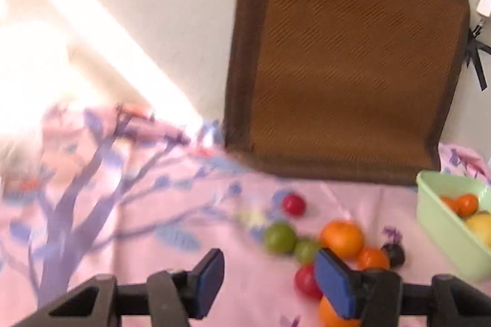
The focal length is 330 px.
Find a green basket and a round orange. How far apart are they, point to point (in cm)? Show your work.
Green basket: pixel (474, 261), depth ≈ 29.4 cm
Round orange: pixel (344, 238), depth ≈ 27.9 cm
Difference in the image plane ≈ 15.8 cm
Depth difference = 29.4 - 27.9 = 1.5 cm
Distance = √(difference in the image plane² + depth difference²) = √(15.8² + 1.5²) = 15.9 cm
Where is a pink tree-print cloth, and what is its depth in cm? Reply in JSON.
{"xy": [128, 198], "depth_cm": 28.8}
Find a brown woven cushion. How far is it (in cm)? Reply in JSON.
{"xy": [349, 44], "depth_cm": 41.6}
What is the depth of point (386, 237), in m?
0.342
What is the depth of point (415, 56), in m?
0.444
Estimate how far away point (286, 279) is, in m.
0.259
